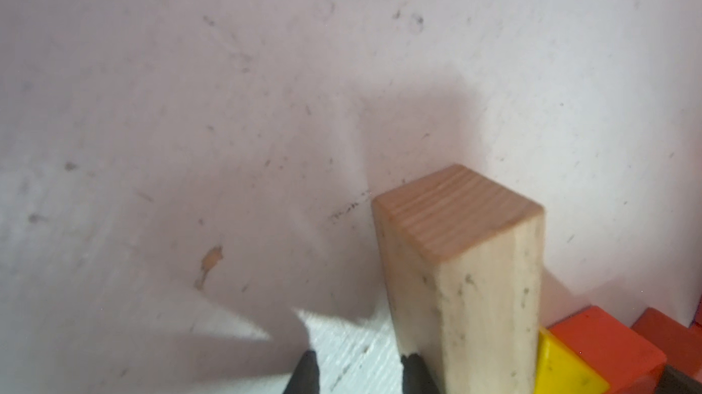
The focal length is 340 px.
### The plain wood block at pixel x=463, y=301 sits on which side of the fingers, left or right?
It's right for the plain wood block at pixel x=463, y=301.

